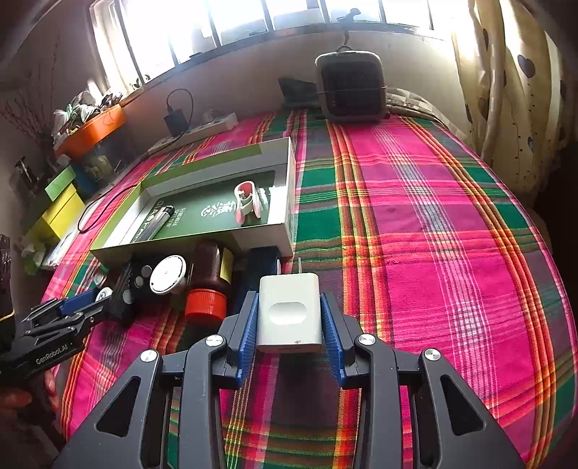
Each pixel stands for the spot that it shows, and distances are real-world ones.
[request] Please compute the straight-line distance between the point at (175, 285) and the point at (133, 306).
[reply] 2.8 inches
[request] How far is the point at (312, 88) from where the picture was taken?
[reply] 16.3 inches
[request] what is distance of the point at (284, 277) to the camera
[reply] 4.7 inches
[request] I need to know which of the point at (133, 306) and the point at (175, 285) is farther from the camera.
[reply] the point at (133, 306)
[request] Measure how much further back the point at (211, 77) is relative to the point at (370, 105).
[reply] 5.5 inches
